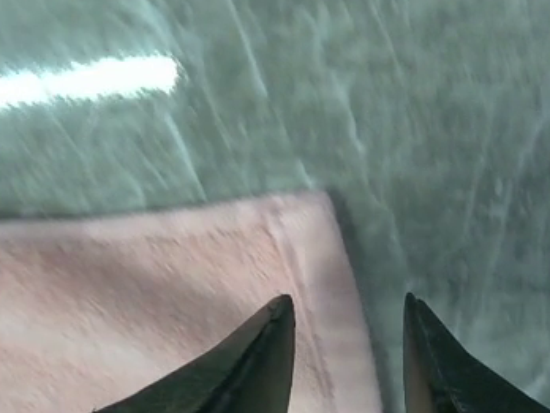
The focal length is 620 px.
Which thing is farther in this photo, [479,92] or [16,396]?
[16,396]

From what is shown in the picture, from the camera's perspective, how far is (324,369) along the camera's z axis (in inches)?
6.82

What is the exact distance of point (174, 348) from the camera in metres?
0.179

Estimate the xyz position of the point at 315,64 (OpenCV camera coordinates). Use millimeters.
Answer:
(10, -34, 152)

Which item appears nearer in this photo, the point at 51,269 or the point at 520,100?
the point at 520,100

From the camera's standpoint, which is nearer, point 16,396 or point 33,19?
point 33,19

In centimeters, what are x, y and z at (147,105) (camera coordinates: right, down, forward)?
(-3.1, -2.5, 16.2)

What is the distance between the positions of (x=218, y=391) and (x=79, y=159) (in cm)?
9.7

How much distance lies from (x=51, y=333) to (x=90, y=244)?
3.1cm

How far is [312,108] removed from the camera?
0.155 meters

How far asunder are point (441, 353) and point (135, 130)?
0.324ft

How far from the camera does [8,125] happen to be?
0.555ft

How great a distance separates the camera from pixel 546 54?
0.464 ft

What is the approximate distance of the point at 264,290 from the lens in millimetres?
169

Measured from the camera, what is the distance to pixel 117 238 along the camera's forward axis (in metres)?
0.173

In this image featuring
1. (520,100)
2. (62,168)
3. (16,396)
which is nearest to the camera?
(520,100)

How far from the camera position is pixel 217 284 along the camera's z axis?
6.75 inches

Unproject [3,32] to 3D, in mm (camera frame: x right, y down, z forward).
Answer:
(-65, -42, 163)

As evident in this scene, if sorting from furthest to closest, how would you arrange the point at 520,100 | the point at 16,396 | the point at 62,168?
1. the point at 16,396
2. the point at 62,168
3. the point at 520,100

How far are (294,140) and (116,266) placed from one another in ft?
0.198

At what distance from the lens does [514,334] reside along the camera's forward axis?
0.530 ft

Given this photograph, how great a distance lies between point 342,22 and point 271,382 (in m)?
0.084

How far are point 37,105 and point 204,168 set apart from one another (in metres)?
0.044
